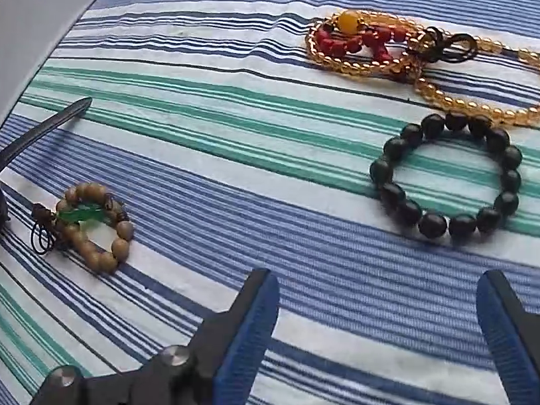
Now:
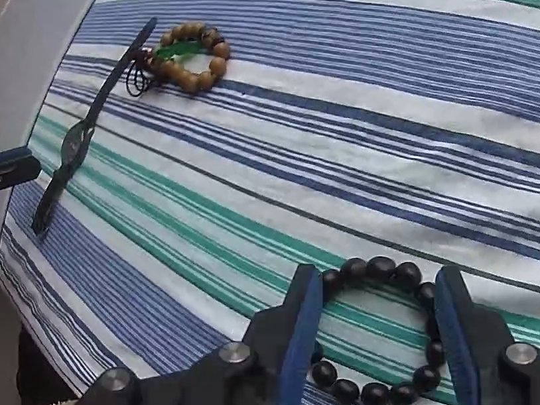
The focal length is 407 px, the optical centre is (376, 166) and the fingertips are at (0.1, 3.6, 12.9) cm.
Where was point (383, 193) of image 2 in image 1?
out of view
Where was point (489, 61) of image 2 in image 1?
[409, 292]
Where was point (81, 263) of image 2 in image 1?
out of view
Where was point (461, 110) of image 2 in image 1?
[375, 348]
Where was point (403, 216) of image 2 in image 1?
out of view
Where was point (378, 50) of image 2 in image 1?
[287, 266]
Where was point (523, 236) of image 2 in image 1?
out of view
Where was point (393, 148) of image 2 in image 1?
[301, 383]
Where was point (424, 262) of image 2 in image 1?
out of view
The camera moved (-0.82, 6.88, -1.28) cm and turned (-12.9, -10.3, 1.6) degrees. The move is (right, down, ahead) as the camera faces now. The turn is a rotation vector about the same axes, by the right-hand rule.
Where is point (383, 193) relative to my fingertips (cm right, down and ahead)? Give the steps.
In image 1: out of view, so can't triangulate
Estimated depth ≈ 19.4 cm
Right of the camera = (x − centre x) × depth ÷ focal length = (383 − 376) × 19.4 ÷ 407 = 0.3 cm
Down from the camera = (y − centre y) × depth ÷ focal length = (193 − 166) × 19.4 ÷ 407 = 1.3 cm
From the fingertips = (right, down, depth) − fingertips = (0.3, 1.3, 19.4) − (0.1, 3.6, 12.9) = (0.2, -2.3, 6.5) cm
Between the fingers? no
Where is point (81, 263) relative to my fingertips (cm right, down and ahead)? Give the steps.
In image 1: out of view, so can't triangulate
Estimated depth ≈ 24.9 cm
Right of the camera ≈ -22.9 cm
Down from the camera ≈ 7.6 cm
From the fingertips = (right, down, depth) − fingertips = (-22.9, 7.6, 24.9) − (0.1, 3.6, 12.9) = (-23.0, 4.0, 12.0) cm
Between the fingers? no
